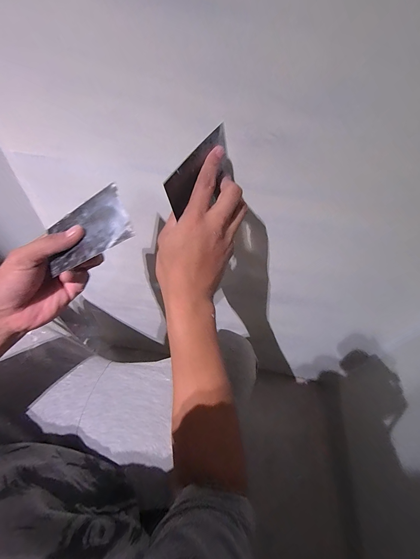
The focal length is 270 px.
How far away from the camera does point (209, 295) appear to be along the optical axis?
12.20 inches

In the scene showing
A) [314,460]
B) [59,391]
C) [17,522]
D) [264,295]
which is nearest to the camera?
[17,522]

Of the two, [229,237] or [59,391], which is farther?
[59,391]

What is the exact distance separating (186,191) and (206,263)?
0.08m

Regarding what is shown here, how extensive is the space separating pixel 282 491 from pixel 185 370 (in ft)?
2.33

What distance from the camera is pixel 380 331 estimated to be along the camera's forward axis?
0.59 metres

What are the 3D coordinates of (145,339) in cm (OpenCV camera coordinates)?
(-23.0, 21.5, 97.0)

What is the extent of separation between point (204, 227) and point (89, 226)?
0.423 feet

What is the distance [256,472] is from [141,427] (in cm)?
60.9

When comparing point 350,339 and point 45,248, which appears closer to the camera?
point 45,248

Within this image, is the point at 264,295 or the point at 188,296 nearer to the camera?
the point at 188,296

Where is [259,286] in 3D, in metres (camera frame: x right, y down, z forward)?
(0.100, 0.014, 0.544)

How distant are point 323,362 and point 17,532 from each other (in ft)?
2.45

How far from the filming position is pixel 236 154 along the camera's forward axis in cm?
35.4

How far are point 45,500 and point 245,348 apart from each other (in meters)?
0.32

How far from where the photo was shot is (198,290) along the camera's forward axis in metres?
0.30

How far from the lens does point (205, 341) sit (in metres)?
0.31

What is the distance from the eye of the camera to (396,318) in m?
0.55

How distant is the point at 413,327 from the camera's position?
0.55 metres

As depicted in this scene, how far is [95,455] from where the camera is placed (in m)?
0.41

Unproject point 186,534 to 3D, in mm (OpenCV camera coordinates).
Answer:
(-20, 225, 240)

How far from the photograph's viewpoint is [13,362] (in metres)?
0.44

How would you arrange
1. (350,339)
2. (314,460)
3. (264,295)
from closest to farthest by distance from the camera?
(264,295) < (350,339) < (314,460)
